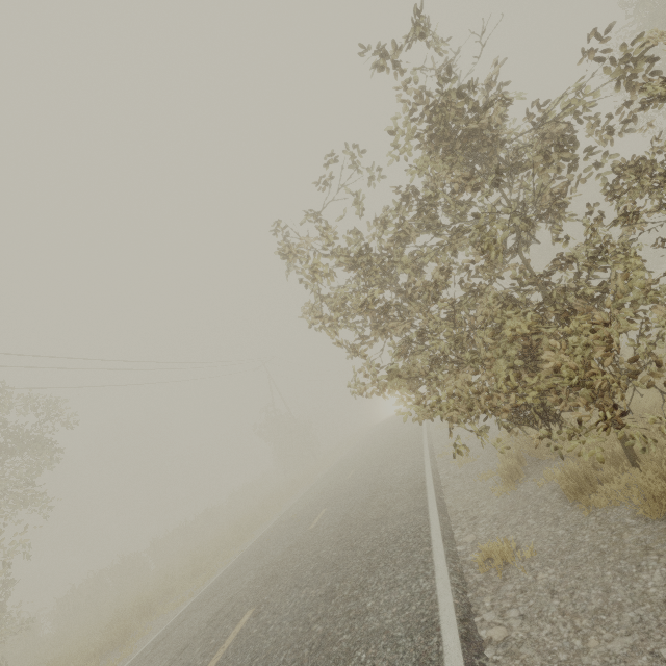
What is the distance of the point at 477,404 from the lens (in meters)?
3.91

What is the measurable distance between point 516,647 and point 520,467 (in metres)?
4.32

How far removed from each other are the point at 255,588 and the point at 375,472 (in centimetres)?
624

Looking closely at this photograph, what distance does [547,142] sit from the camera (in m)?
4.14

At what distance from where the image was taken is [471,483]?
724cm

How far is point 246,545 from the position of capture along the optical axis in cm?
1319

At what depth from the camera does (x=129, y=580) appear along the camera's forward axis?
60.8 feet

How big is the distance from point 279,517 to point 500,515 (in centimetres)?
1144

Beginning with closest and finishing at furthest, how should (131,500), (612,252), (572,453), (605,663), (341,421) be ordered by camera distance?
(605,663) < (612,252) < (572,453) < (131,500) < (341,421)

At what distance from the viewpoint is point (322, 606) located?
16.1 feet

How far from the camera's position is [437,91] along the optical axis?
12.0ft

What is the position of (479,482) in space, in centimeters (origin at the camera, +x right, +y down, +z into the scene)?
(311, 318, 708)

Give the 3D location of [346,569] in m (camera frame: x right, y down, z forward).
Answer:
(0.22, 4.04, 5.69)

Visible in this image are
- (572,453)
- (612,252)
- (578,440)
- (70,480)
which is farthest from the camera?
(70,480)

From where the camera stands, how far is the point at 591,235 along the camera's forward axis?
3.08 meters

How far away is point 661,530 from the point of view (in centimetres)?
339

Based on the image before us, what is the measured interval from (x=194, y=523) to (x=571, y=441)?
1024 inches

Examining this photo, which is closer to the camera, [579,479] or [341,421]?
[579,479]

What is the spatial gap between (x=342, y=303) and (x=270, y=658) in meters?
4.83

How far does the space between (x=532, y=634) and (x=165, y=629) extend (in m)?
8.65

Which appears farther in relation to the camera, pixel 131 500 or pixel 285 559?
pixel 131 500
